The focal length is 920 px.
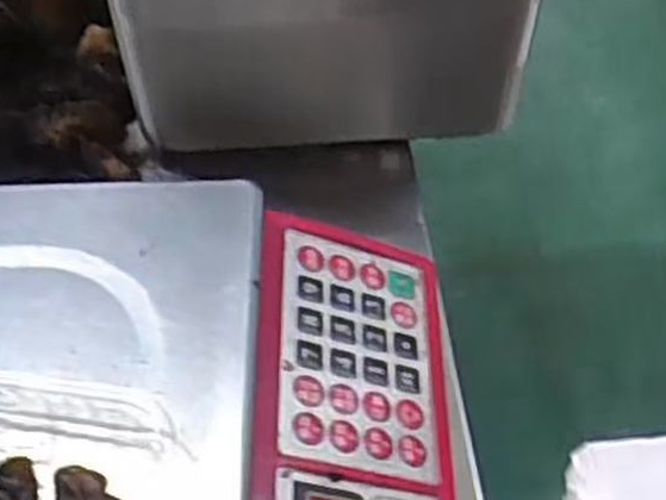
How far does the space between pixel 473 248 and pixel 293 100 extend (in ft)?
3.357

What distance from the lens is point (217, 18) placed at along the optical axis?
49.4cm

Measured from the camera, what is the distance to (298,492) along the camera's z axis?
14.91 inches

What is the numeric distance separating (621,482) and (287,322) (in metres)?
0.160

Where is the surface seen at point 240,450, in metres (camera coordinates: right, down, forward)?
(-0.037, 0.079, 0.369)

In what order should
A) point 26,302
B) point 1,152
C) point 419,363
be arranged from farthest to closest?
point 1,152 → point 419,363 → point 26,302

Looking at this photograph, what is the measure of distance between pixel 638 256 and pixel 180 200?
1202mm

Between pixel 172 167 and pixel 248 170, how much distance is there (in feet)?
0.167

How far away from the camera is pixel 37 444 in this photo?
1.188ft

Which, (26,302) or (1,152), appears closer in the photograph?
(26,302)

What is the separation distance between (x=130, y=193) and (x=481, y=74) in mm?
381

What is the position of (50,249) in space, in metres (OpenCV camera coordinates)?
(-0.127, -0.001, 0.413)

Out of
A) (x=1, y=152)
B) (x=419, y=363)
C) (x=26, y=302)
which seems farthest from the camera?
(x=1, y=152)

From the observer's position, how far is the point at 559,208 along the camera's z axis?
5.329ft

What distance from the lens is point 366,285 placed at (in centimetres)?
46.2

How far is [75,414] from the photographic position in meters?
0.372

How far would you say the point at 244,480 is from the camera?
0.365 m

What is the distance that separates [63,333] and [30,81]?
9.54 inches

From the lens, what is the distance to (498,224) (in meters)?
1.575

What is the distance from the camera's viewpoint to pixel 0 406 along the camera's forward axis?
37.1 centimetres

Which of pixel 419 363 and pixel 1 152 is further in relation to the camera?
pixel 1 152

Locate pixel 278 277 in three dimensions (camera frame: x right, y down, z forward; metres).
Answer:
(-0.026, 0.013, 0.435)
